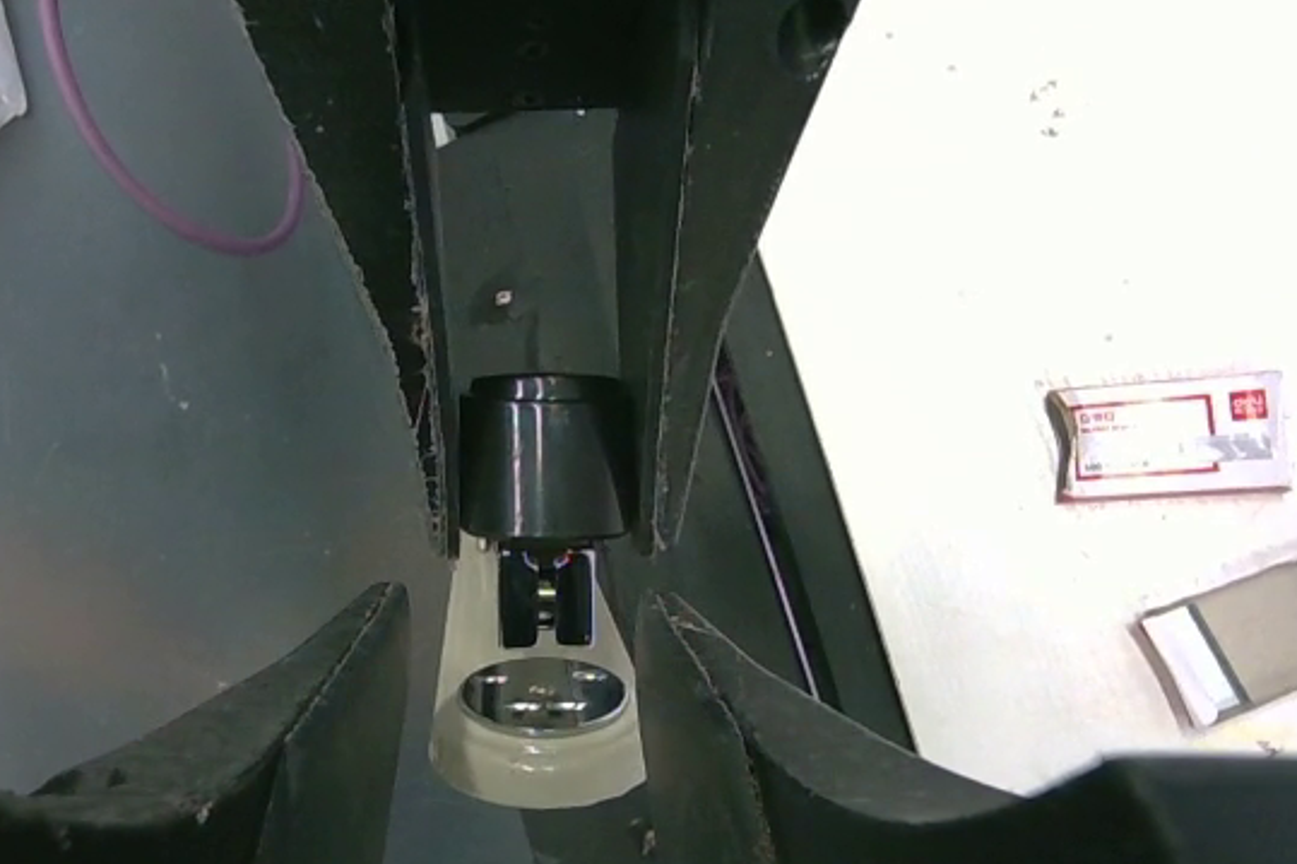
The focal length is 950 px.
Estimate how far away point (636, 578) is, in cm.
40.1
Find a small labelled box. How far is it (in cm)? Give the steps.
Location: (1182, 436)
Endpoints: (1167, 382), (1176, 495)
Size in the image = sqrt((1176 - 1167)^2 + (495 - 382)^2) = 113 px
Actual size ≈ 3.8 cm
Distance from the camera = focal length * actual size / size in the image = 950 * 3.8 / 113 = 31.9 cm
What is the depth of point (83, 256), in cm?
54.6
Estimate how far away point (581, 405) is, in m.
0.14
